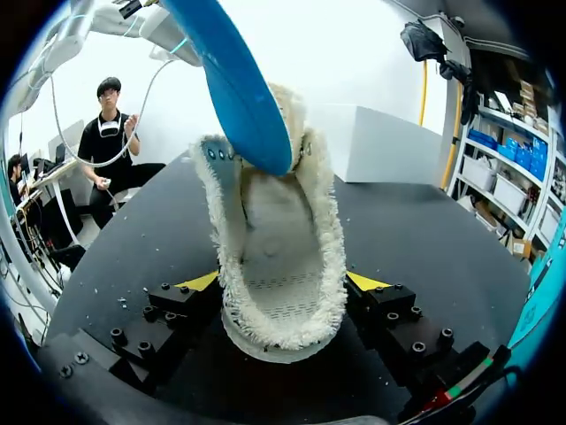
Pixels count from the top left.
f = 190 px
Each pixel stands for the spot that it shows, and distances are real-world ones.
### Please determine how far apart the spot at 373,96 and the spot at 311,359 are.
182.9 centimeters

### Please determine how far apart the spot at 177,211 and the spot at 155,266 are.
9.5 centimeters

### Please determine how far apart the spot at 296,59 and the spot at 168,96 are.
109.2 centimeters

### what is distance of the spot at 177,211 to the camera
21.3 centimeters

